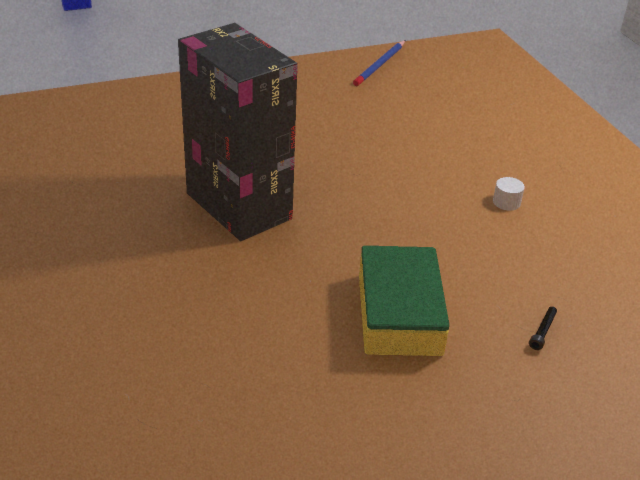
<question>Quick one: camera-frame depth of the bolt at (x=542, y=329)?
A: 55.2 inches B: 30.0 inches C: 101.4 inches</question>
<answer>B</answer>
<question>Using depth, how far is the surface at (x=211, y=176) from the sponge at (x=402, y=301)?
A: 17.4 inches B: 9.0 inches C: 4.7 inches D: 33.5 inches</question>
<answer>B</answer>
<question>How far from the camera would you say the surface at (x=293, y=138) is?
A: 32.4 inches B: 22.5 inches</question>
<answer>A</answer>
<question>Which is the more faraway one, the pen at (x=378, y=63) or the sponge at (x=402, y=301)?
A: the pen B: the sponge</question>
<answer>A</answer>
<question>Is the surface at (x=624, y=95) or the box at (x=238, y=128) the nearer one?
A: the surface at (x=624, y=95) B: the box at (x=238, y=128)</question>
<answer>B</answer>
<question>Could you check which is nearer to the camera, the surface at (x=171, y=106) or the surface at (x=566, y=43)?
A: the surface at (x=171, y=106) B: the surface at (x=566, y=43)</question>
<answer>A</answer>
